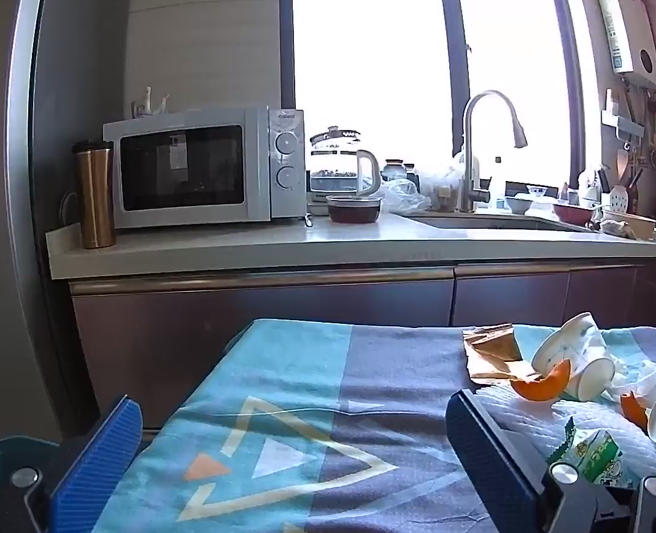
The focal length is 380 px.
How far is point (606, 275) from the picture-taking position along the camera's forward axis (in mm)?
807

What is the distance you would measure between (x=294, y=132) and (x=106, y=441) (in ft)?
2.57

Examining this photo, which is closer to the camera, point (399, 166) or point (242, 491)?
point (242, 491)

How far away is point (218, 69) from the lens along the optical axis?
1036 millimetres

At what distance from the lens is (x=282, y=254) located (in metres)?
0.63

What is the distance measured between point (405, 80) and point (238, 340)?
122.9cm

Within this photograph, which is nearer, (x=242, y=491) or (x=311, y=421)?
(x=242, y=491)

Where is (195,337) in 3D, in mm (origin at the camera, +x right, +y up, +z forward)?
(-232, -124, 626)

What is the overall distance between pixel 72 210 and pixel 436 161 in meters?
1.07

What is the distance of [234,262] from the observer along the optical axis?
615 mm

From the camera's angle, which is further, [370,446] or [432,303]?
[432,303]

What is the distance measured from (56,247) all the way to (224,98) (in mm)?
729

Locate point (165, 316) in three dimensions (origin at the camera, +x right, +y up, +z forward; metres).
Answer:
(-0.280, -0.084, 0.606)

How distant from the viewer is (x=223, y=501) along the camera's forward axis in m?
0.20

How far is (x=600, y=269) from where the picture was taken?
31.34 inches

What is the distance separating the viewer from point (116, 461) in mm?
78

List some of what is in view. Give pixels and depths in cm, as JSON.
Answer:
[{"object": "teal bin", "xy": [2, 455], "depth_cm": 25.3}]

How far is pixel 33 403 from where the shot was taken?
0.49 metres
